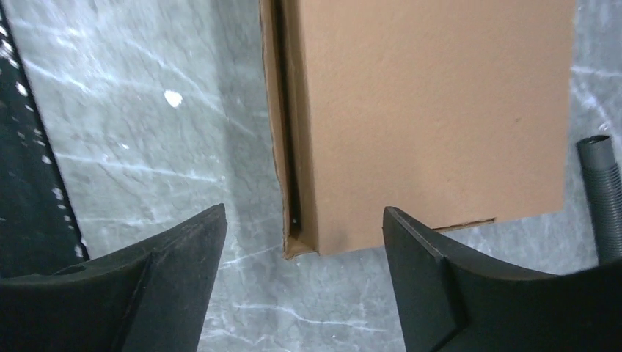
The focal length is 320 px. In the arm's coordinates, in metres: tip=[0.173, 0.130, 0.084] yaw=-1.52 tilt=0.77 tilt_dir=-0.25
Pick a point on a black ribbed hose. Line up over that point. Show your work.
Black ribbed hose: pixel (599, 165)
Going straight down, the gripper lands at: (277, 184)
Offset right in the image ≈ 0.295 m
Offset up in the image ≈ 0.007 m
Image right, in the arm's axes = (cos(yaw), sin(yaw)) = (cos(-1.52), sin(-1.52)) = (0.051, -0.999)
Image up, in the arm's axes = (-sin(yaw), cos(yaw)) = (0.999, 0.051)
Move = offset right × image right + offset up × image up = 0.295 × (0.051, -0.999) + 0.007 × (0.999, 0.051) = (0.022, -0.294) m
Goal = tip + move = (0.173, 0.130) + (0.022, -0.294) = (0.195, -0.164) m
Length of the move = √(0.022² + (-0.294)²) = 0.295 m
Lined up already (within 0.02 m)? 0.295 ≥ 0.02, so no
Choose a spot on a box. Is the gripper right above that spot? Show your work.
Box: pixel (417, 86)
Going straight down, the gripper lands at: (277, 184)
Offset right in the image ≈ 0.072 m
Offset up in the image ≈ 0.064 m
Image right, in the arm's axes = (cos(yaw), sin(yaw)) = (cos(-1.52), sin(-1.52)) = (0.051, -0.999)
Image up, in the arm's axes = (-sin(yaw), cos(yaw)) = (0.999, 0.051)
Move = offset right × image right + offset up × image up = 0.072 × (0.051, -0.999) + 0.064 × (0.999, 0.051) = (0.068, -0.069) m
Goal = tip + move = (0.173, 0.130) + (0.068, -0.069) = (0.241, 0.061) m
Length of the move = √(0.068² + (-0.069)²) = 0.097 m
Lined up (within 0.02 m)? 0.097 ≥ 0.02, so no
